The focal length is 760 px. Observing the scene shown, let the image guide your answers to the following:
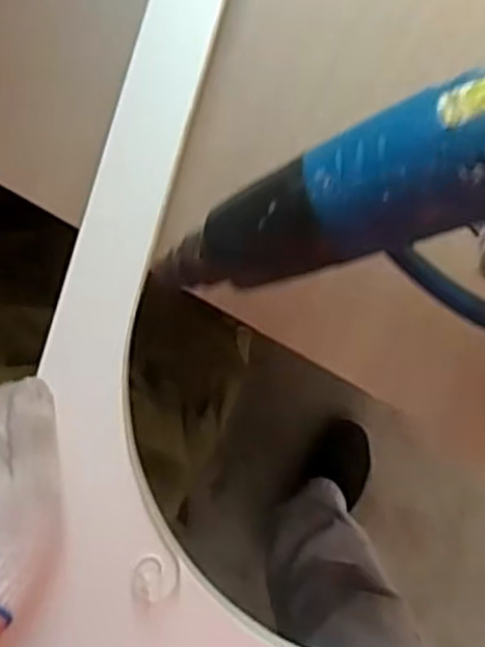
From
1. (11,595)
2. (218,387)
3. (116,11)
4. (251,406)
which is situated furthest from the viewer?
(251,406)

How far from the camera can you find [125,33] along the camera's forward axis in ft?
1.645

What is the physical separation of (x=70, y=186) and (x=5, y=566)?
23.7 centimetres

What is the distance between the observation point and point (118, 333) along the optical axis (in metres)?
0.497

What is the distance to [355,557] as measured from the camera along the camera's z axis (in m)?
1.116

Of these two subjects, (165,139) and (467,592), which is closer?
(165,139)

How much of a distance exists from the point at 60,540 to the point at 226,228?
230 mm

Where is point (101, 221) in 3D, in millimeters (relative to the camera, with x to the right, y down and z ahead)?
(-94, -68, 490)

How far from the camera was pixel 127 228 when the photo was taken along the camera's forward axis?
48.9cm

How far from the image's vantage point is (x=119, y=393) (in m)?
0.500

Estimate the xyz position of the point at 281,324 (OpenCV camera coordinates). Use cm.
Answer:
(2.5, -0.1, 51.4)

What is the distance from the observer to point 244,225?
1.368 feet

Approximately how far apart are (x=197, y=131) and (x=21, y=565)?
295mm

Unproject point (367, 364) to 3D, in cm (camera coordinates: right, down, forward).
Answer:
(8.3, 2.5, 52.8)

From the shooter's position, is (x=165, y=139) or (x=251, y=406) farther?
(x=251, y=406)

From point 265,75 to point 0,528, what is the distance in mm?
332

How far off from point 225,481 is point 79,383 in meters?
0.879

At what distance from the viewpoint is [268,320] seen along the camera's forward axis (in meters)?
0.512

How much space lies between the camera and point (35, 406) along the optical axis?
0.478 metres

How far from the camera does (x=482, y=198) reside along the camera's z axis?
14.27 inches

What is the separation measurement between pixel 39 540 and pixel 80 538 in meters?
0.041

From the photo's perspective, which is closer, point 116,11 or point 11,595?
point 11,595

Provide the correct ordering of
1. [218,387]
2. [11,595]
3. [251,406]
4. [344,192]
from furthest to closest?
[251,406] > [218,387] > [11,595] > [344,192]
